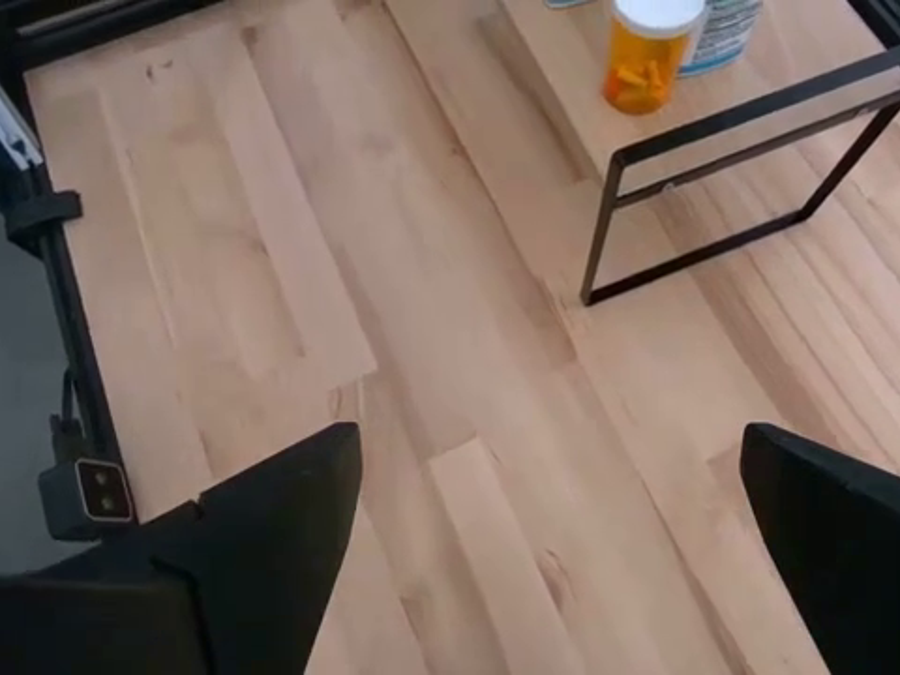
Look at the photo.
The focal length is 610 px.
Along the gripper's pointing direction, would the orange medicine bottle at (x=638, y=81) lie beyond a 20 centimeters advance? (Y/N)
Y.

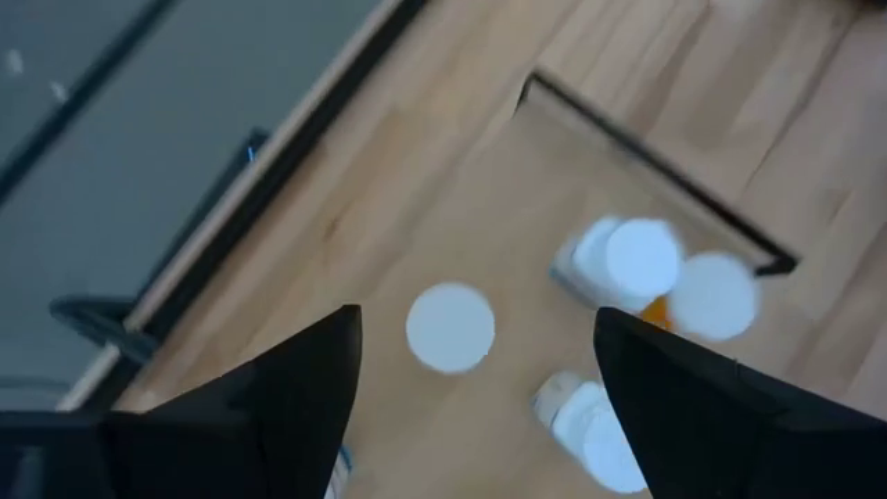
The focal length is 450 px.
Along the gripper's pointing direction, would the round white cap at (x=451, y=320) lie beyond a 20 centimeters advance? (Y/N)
N.

